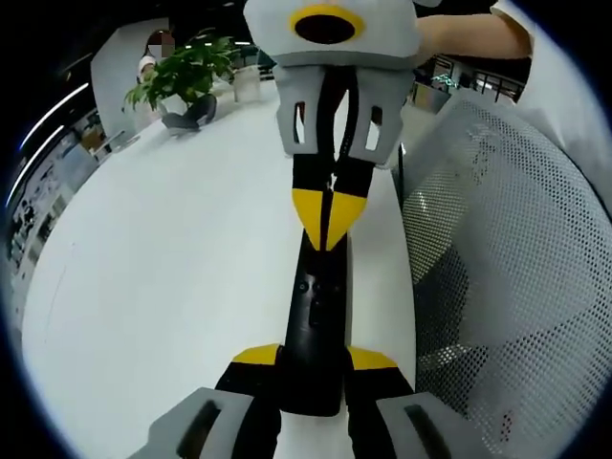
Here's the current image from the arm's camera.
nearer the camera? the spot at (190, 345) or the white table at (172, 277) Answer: The spot at (190, 345).
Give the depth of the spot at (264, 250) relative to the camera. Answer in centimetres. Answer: 18.0 cm.
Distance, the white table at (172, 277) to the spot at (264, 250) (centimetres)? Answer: 9.9 cm.
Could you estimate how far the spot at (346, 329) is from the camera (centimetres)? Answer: 13.8 cm.
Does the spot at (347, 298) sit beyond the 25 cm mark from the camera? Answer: No.
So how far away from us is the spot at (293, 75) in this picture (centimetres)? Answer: 9.3 cm.
